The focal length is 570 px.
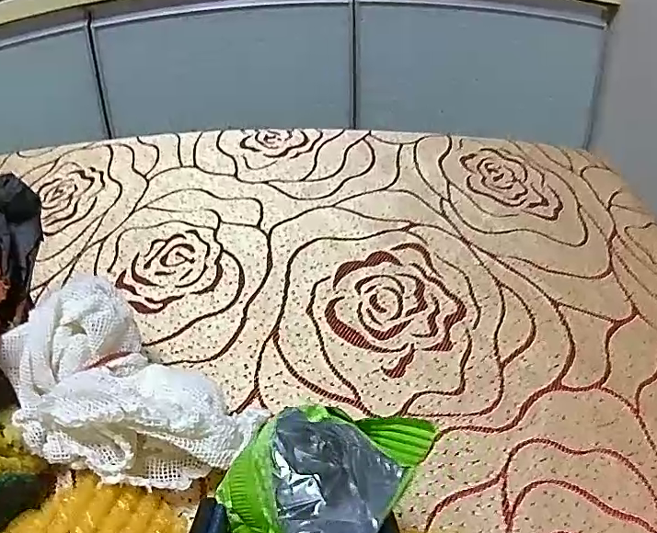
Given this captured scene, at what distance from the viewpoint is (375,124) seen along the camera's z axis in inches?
32.36

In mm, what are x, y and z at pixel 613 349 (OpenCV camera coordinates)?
(112, 28, 202)

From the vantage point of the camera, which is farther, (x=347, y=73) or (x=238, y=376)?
(x=347, y=73)

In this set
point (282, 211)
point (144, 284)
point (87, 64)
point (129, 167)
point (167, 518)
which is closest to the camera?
point (167, 518)

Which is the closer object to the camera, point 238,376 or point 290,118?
point 238,376

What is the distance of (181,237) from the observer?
267 mm

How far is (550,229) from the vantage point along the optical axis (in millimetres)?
277

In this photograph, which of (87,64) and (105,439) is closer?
(105,439)

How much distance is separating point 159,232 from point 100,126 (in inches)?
23.92

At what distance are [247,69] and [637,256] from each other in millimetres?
630

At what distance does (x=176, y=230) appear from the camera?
0.893ft

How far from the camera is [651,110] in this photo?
66.8cm

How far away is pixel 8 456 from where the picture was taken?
0.135m

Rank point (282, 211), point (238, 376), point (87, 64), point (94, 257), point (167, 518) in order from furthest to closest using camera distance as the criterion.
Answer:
point (87, 64)
point (282, 211)
point (94, 257)
point (238, 376)
point (167, 518)

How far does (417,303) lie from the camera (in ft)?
0.731

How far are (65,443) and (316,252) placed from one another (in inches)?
5.76

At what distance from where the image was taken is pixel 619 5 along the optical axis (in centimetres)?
69.5

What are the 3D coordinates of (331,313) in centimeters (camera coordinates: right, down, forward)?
(0.1, 1.8, 21.7)

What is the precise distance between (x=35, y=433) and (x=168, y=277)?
0.111 m

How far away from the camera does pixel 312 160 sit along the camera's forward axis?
0.336 metres

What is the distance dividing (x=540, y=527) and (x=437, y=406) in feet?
0.174

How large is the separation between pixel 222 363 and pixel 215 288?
0.147 feet

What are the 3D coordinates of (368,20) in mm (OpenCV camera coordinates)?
(58, -344, 734)
